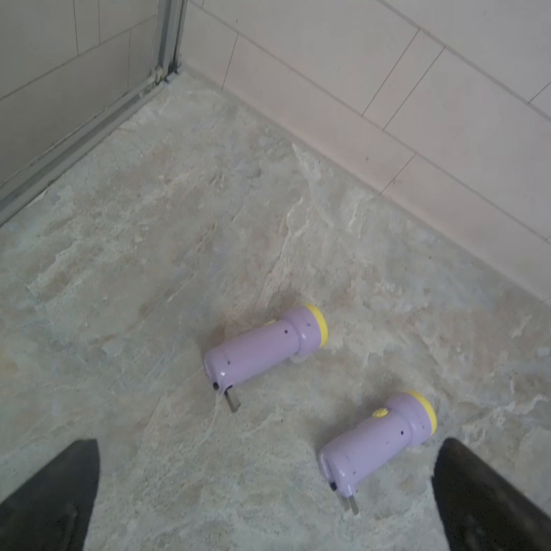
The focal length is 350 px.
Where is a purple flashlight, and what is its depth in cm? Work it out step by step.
Pixel: (295, 335)
Endpoints: (213, 387), (318, 309)
Size in pixels = √((318 − 213)² + (387 − 309)²) = 131 px
Actual size ≈ 12.0 cm
Depth = focal length × actual size / size in pixels = 350 × 12.0 / 131 = 32.1 cm
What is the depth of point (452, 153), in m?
0.514
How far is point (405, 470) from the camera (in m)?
0.346
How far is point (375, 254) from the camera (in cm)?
48.8
